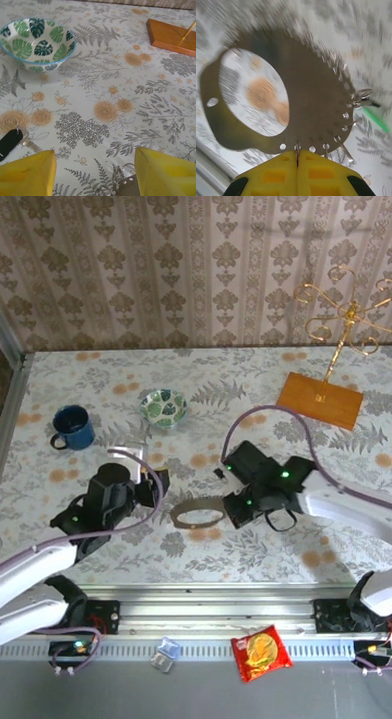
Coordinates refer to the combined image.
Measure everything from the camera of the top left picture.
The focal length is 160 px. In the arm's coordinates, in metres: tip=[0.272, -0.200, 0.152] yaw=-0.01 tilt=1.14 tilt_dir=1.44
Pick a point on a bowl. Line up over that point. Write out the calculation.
Bowl: at (34, 65)
Going straight down, the gripper lands at: (69, 191)
Gap right in the image ≈ -0.073 m
Gap up in the image ≈ 0.158 m
Image right, in the arm's axes = (cos(yaw), sin(yaw)) = (cos(-0.01), sin(-0.01)) = (1.000, -0.010)
Image up, in the arm's axes = (-sin(yaw), cos(yaw)) = (0.010, 1.000)
Move = gap right × image right + gap up × image up = -0.073 × (1.000, -0.010) + 0.158 × (0.010, 1.000) = (-0.071, 0.159) m
Target = tip + move = (0.272, -0.200) + (-0.071, 0.159) = (0.201, -0.041) m
Length of the move = √((-0.071)² + 0.159²) = 0.174 m
Already lined up (within 0.02 m)? 0.174 ≥ 0.02, so no
